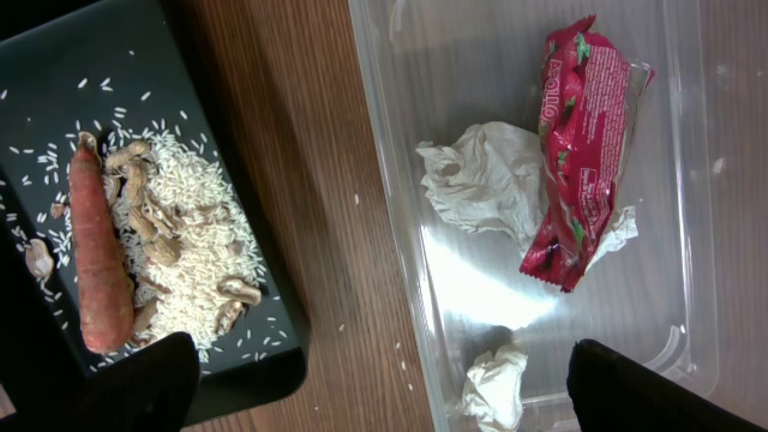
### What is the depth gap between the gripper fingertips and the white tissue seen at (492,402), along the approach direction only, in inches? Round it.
4 inches

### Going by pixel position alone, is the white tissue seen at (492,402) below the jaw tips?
yes

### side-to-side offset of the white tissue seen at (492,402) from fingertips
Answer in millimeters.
67 millimeters to the right

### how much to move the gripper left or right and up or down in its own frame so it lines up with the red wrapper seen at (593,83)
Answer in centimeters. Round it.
10 centimeters to the right, then 5 centimeters up

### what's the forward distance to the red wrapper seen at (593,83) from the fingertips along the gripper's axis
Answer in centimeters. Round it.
13 centimeters

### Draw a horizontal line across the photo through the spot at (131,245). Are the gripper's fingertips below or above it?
below

